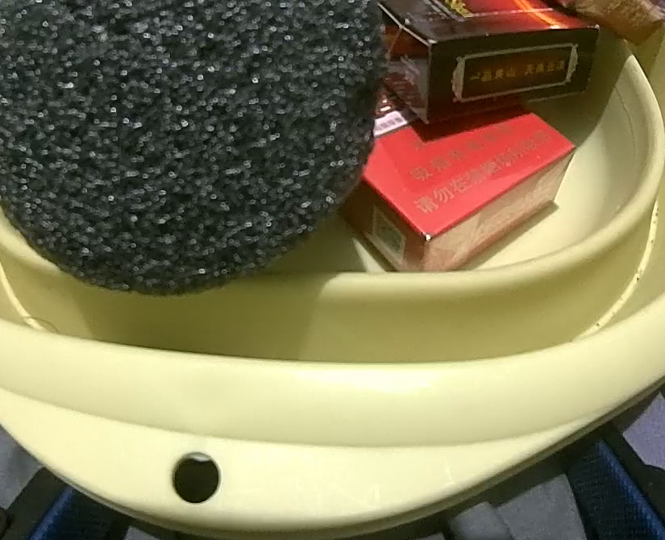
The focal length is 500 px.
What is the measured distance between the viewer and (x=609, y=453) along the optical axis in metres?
0.082

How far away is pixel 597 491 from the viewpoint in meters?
0.082

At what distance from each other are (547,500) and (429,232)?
63 mm

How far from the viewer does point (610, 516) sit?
7.7 centimetres

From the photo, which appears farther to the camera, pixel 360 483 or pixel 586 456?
pixel 586 456

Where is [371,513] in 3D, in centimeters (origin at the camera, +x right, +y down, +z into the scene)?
(0.5, 2.9, 5.4)

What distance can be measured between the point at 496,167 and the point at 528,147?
0.48 inches

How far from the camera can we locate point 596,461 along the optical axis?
0.278ft

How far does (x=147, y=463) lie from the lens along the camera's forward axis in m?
0.057

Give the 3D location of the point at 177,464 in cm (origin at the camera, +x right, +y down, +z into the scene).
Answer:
(-2.0, 2.4, 5.7)

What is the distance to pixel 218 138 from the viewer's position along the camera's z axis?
6.2 cm

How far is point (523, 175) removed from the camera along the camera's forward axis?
107mm

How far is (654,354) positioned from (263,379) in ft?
0.185

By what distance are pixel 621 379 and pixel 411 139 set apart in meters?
0.074

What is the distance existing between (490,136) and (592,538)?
9.6cm

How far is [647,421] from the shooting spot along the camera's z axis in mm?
106

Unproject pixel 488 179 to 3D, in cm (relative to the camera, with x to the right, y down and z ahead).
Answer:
(3.5, -2.1, 10.6)

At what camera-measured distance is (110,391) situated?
5.9cm

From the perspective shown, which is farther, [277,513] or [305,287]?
[305,287]
